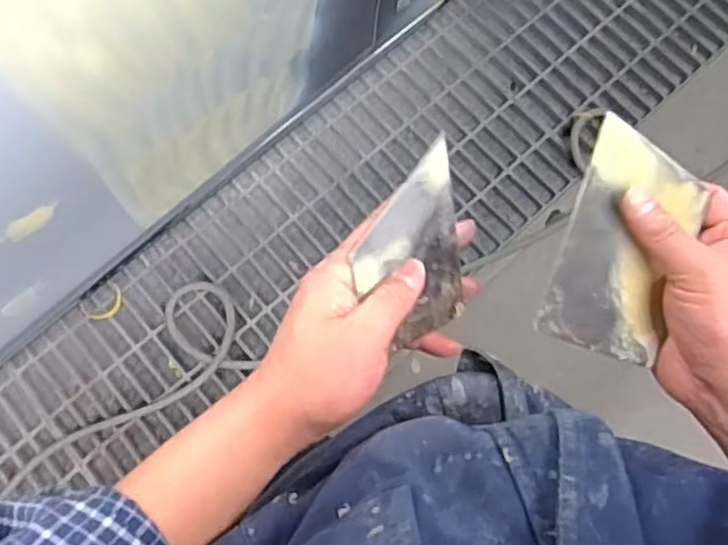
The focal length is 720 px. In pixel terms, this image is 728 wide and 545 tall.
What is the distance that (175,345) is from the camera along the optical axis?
1.391m

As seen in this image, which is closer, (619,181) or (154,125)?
(619,181)

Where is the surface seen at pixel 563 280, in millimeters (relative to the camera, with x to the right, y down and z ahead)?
(106, 4, 380)

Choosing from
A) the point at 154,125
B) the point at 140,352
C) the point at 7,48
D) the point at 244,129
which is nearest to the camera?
the point at 7,48

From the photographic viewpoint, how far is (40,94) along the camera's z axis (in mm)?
709

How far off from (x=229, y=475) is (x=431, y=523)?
12.4cm

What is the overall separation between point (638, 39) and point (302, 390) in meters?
1.369

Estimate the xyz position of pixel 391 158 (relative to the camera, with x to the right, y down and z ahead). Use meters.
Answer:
(0.055, -0.232, 1.464)

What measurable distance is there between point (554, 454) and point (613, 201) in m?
0.157

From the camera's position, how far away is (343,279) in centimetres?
35.6

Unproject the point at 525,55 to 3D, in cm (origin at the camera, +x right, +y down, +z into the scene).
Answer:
(33.6, -45.2, 148.8)

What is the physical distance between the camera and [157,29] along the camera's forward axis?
74.0cm

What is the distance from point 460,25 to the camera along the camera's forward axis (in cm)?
149.3

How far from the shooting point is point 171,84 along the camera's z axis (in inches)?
32.40

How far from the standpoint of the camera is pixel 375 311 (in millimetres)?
355

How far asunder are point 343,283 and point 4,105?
0.499 m

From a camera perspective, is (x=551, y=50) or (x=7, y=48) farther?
(x=551, y=50)

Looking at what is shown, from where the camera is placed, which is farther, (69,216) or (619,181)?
(69,216)

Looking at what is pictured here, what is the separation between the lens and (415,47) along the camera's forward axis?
1489 millimetres

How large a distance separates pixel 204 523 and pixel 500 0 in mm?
1404

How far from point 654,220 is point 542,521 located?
180mm

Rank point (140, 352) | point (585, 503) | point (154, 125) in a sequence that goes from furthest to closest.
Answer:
point (140, 352)
point (154, 125)
point (585, 503)

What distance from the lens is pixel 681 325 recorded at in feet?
1.213
